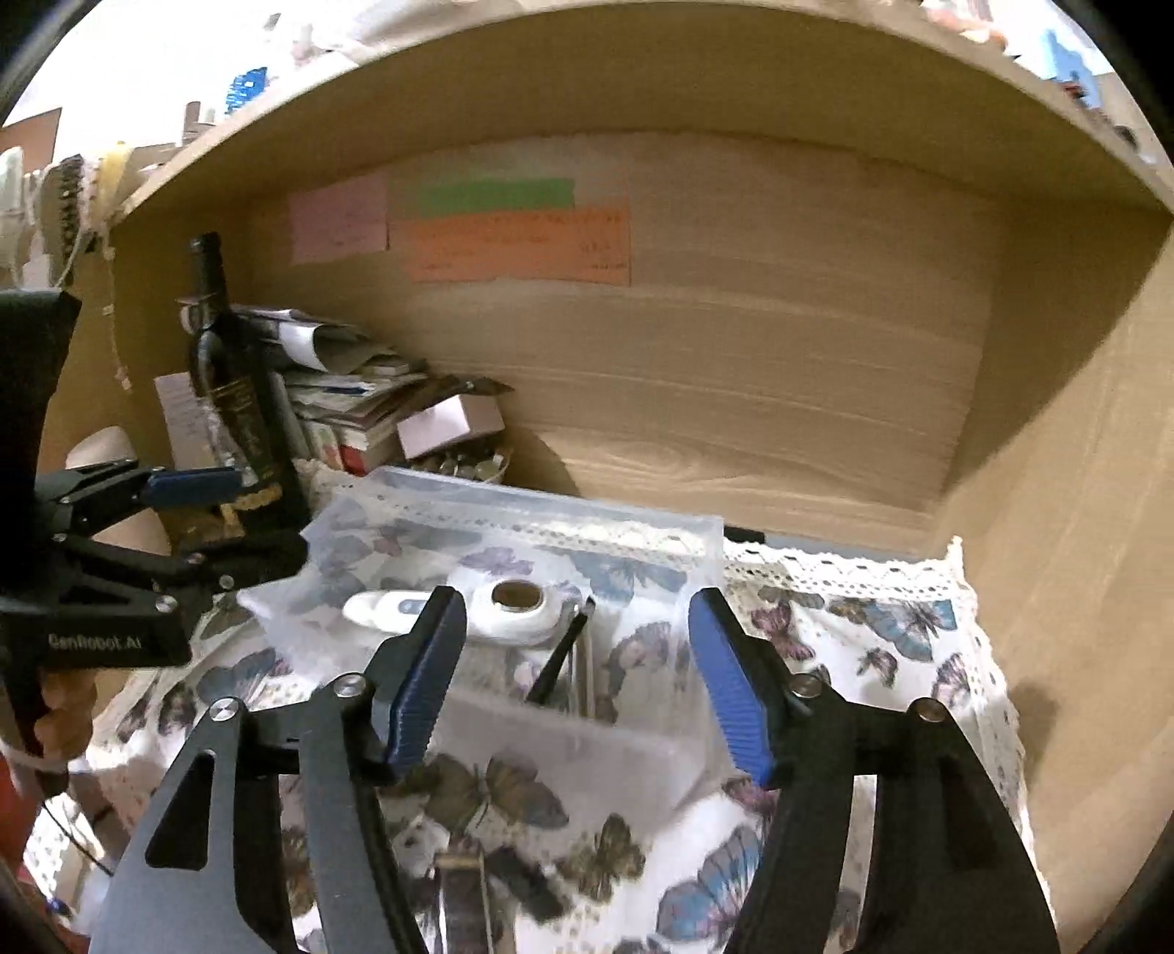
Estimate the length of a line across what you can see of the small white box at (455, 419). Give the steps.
Real size ≈ 9.4 cm
Edge pixels: (399, 437), (497, 407)
Apparent size = √((497 - 399)² + (437 - 407)²) = 102 px
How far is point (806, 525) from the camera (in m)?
0.389
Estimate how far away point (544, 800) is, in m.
0.188
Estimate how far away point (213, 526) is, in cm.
38.3
